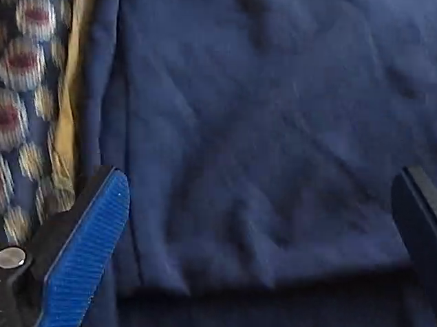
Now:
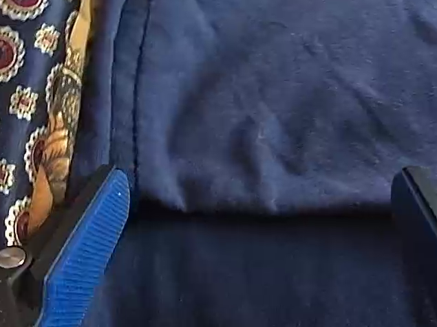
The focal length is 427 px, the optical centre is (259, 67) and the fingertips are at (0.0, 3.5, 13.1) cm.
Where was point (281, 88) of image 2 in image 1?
[265, 164]
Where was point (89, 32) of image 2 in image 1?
[73, 132]
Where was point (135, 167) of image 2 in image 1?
[137, 258]
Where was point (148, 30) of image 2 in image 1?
[130, 119]
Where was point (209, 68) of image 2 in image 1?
[193, 152]
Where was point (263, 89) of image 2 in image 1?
[248, 167]
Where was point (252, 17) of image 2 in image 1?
[230, 90]
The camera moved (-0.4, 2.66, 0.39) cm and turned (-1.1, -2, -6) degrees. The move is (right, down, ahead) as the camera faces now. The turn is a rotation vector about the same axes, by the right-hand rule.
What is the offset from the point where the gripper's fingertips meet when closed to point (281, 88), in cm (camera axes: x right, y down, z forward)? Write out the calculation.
Match in image 1: (265, 164)
Lens distortion: small
With the camera's turn undone = (265, 164) rotated by (1.1, 2, 6) degrees = (270, 156)
Parallax in y = 156 - 88 = 68 px
Pixels from centre = 156 - 67 = 89 px
Depth = (focal length * move down - pixels from centre * move ahead) / parallax = (427 * 2.66 - 89 * 0.39) / 68 = (1135.82 - 34.71) / 68 = 1101.11 / 68 = 16.2 cm
Right of the camera = (x - centre x) * depth / focal length = (281 - 259) * 16.2 / 427 = 0.8 cm
Down from the camera = (y - centre y) * depth / focal length = (88 - 67) * 16.2 / 427 = 0.8 cm
Offset = (right, down, depth) - fingertips = (0.8, 0.8, 16.2) - (0.0, 3.5, 13.1) = (0.8, -2.7, 3.1) cm
Between the fingers? no
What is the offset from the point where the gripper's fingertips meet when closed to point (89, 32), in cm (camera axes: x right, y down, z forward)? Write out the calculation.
Match in image 1: (73, 132)
Lens distortion: too large to triangulate
Depth by eye ≈ 14.9 cm
Right of the camera ≈ -6.3 cm
Down from the camera ≈ -1.3 cm
Offset = (right, down, depth) - fingertips = (-6.3, -1.3, 14.9) - (0.0, 3.5, 13.1) = (-6.3, -4.8, 1.8) cm
Between the fingers? no
